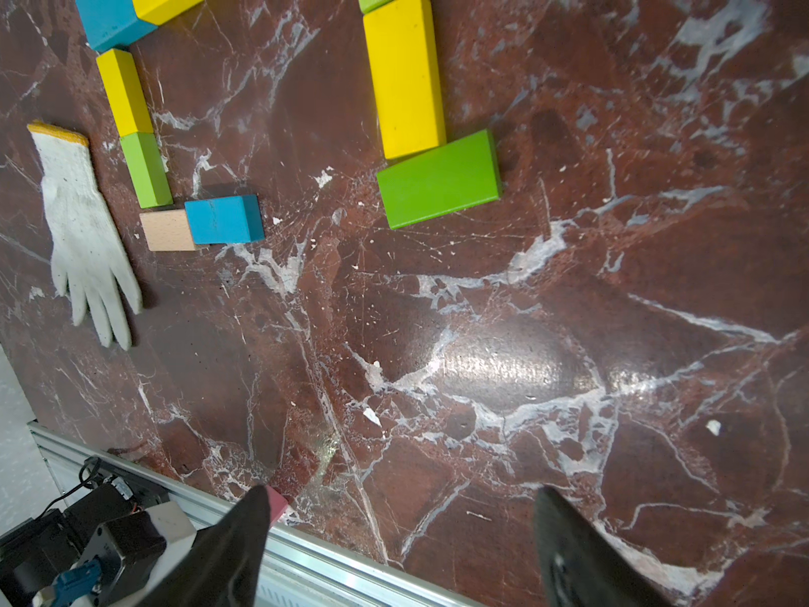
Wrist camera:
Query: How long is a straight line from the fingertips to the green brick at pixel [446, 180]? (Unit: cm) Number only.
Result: 13.2
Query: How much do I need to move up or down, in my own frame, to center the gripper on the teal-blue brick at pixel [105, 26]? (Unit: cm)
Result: up by 14.2
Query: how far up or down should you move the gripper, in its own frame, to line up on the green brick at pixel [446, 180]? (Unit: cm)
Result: up by 6.4
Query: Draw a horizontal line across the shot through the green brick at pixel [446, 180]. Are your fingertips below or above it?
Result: below
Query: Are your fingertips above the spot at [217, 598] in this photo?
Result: yes
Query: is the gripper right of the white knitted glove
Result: yes
